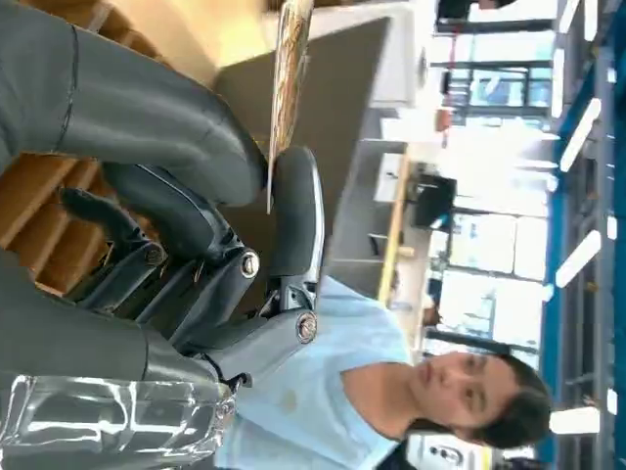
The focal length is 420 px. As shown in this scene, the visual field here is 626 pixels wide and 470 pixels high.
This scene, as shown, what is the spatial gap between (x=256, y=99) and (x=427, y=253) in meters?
2.374

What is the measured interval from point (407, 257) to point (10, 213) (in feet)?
8.654

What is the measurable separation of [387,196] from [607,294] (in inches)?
75.87

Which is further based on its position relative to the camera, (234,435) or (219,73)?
(234,435)

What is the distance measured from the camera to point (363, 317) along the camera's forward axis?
0.945 metres

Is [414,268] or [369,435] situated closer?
[369,435]

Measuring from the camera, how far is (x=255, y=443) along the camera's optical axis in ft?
2.819

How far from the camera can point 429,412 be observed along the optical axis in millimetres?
826

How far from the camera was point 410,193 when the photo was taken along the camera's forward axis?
2739 millimetres

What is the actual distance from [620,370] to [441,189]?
6.244 ft

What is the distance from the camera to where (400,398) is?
2.822 feet

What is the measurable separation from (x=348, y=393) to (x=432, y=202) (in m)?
2.033

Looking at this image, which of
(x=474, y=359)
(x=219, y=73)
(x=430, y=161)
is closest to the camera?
(x=219, y=73)

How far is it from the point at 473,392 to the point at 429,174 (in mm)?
2102

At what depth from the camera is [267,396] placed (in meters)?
0.873

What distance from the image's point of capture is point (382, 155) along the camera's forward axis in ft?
8.779

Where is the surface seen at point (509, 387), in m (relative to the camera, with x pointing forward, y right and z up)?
(0.780, 0.348, -0.272)

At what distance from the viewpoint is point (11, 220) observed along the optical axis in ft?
0.765

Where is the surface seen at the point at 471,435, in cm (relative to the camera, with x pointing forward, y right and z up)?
(80.3, 29.3, -37.2)

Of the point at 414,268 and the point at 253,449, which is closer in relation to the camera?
the point at 253,449

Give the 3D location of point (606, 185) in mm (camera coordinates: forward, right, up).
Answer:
(3381, 2221, 374)

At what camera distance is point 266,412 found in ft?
2.835

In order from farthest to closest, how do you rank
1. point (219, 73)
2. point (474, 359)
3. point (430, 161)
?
point (430, 161) > point (474, 359) > point (219, 73)
